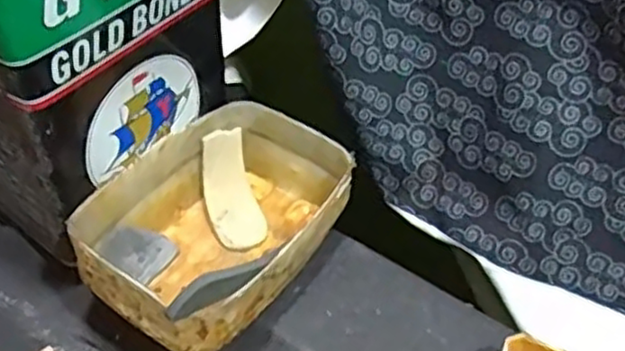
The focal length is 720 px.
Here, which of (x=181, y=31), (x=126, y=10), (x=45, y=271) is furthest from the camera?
(x=45, y=271)

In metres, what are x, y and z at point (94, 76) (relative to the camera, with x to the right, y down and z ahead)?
(-0.129, -0.058, 0.423)

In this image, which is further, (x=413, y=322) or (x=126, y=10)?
(x=413, y=322)

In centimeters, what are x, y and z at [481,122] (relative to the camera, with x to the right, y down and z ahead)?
(13.2, -4.1, 56.9)

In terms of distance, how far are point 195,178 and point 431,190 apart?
0.651 ft

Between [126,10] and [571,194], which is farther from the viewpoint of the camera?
[571,194]

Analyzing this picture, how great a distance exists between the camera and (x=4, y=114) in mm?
429

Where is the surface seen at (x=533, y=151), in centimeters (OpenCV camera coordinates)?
(16.4, -1.8, 54.2)

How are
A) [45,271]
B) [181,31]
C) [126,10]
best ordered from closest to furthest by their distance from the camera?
[126,10]
[181,31]
[45,271]

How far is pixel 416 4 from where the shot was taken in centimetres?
57.2

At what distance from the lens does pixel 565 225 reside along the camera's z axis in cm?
55.1

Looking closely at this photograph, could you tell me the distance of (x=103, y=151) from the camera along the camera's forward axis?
459mm

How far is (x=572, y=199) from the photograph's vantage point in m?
0.546

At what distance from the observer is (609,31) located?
0.498m

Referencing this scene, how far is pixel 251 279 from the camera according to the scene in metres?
0.422

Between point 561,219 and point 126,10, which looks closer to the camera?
point 126,10

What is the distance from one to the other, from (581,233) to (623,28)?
0.514ft

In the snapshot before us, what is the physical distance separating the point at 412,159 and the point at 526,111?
0.341 feet

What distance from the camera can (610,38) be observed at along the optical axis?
0.500m

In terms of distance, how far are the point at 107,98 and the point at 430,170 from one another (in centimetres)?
28.0

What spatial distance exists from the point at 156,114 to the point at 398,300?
211 mm

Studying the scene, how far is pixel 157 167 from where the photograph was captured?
0.503 m

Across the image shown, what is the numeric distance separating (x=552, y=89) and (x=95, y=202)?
33.2 centimetres
